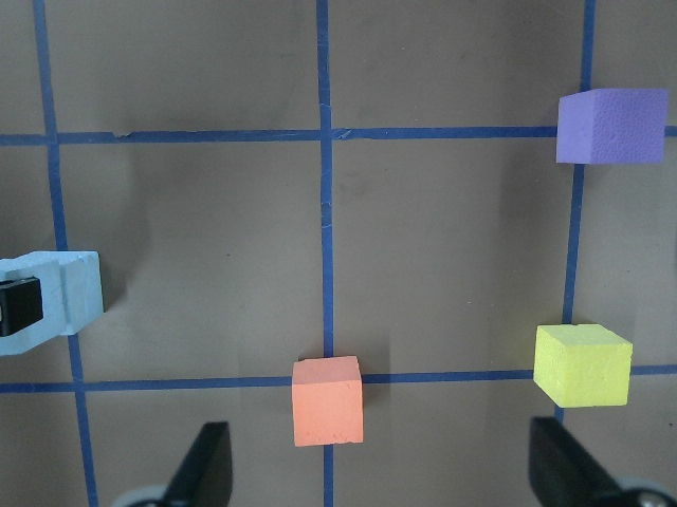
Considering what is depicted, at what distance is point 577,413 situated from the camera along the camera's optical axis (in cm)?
50.8

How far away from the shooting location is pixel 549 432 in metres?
0.133

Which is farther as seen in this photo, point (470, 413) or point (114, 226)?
point (470, 413)

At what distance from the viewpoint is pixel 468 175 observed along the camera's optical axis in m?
0.458

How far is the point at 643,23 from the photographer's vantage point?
438mm

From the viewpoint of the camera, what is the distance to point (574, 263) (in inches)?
18.81

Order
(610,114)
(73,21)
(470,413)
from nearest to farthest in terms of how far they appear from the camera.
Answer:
1. (610,114)
2. (73,21)
3. (470,413)

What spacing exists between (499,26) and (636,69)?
133 mm

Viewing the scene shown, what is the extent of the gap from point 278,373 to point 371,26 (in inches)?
13.19

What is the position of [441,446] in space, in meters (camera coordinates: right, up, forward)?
(0.104, -0.200, 0.509)

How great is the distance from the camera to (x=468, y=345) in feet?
1.607

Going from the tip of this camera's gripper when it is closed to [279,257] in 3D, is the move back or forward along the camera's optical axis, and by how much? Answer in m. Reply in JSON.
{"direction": "forward", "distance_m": 0.306}

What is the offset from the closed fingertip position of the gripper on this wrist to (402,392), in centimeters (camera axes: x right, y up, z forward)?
(5.1, -8.3, 33.6)

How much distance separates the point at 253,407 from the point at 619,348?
1.133ft

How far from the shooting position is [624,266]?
18.90 inches

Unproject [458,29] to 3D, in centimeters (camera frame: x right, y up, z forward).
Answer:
(10.4, 19.8, 43.4)

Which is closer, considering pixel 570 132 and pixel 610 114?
pixel 610 114

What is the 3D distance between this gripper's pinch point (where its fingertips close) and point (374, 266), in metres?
0.315

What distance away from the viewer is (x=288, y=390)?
0.491 metres

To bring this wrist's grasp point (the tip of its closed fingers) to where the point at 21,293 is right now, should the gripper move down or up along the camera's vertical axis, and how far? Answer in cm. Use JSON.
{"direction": "up", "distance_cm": 3.0}

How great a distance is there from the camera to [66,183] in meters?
0.447

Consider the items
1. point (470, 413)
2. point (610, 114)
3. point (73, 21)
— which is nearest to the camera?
point (610, 114)

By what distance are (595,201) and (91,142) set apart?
0.468 meters

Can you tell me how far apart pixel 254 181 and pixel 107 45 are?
0.170 meters

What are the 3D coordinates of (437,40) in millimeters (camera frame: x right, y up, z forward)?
(85, 189, 435)

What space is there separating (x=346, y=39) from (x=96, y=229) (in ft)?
0.937

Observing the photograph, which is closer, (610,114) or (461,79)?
(610,114)
